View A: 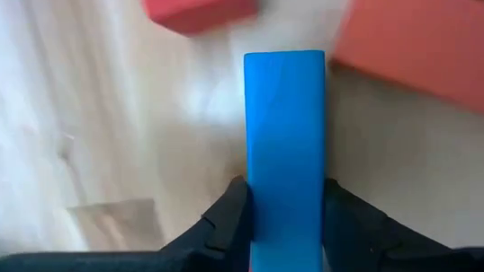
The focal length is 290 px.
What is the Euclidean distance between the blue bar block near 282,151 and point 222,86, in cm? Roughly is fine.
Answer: 4 centimeters
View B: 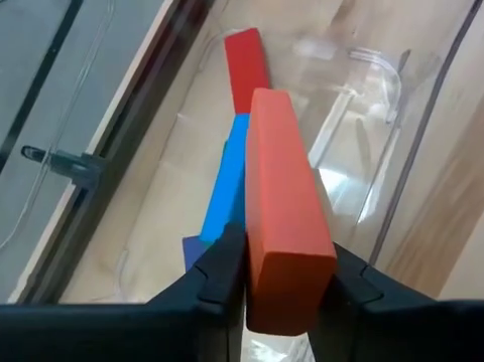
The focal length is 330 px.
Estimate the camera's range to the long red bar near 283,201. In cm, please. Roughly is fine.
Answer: 8 centimeters
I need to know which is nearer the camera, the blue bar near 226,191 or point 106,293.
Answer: The blue bar near 226,191
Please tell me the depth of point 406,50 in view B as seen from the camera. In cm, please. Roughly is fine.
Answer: 20 centimeters
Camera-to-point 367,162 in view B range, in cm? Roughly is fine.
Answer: 20 centimeters
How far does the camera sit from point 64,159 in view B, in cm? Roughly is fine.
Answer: 25 centimeters
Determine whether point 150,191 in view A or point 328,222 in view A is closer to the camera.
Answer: Point 328,222 in view A
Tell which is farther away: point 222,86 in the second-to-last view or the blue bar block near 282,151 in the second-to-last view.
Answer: Point 222,86 in the second-to-last view
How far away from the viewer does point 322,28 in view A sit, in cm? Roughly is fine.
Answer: 10 centimeters
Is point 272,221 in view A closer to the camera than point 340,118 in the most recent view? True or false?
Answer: True
